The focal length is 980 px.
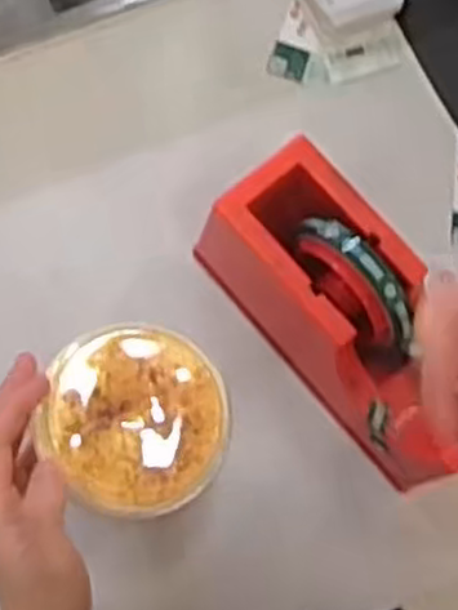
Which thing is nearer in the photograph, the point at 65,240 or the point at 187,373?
the point at 187,373

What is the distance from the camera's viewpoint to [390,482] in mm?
627

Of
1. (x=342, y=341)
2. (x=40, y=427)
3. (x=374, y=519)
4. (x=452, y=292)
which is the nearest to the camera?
(x=452, y=292)

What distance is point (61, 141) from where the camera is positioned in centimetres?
65.9

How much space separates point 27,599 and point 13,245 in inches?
11.02

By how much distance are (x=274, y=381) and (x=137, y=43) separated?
25.7 centimetres

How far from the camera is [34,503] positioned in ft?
1.355

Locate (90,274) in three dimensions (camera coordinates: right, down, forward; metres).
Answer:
(-0.091, -0.020, 0.636)

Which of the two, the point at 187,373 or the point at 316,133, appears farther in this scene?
the point at 316,133

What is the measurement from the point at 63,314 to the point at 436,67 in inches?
12.07

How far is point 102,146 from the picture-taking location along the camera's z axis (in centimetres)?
66.5

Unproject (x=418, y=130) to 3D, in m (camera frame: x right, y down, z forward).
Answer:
(0.131, -0.122, 0.691)

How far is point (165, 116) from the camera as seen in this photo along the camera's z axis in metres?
0.678

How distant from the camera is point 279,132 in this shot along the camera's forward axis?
2.229ft

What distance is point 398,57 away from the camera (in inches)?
27.58

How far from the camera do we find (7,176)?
0.651 meters

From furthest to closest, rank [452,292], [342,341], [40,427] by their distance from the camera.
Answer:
1. [342,341]
2. [40,427]
3. [452,292]

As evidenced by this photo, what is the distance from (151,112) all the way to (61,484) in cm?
33.3

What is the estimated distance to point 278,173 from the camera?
568mm

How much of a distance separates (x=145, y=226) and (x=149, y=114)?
86mm

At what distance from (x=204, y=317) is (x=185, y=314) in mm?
13

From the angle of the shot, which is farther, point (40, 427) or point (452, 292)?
point (40, 427)

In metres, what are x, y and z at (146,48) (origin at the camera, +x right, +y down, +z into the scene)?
(-0.058, -0.182, 0.682)
